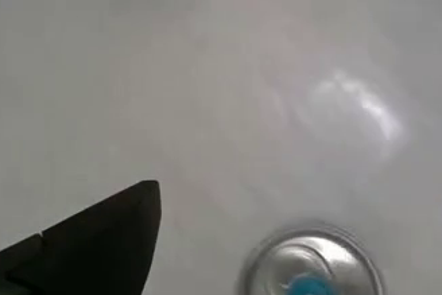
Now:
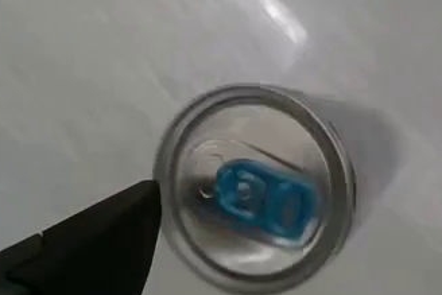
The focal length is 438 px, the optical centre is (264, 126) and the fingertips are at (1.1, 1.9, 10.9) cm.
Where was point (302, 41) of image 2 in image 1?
[395, 135]
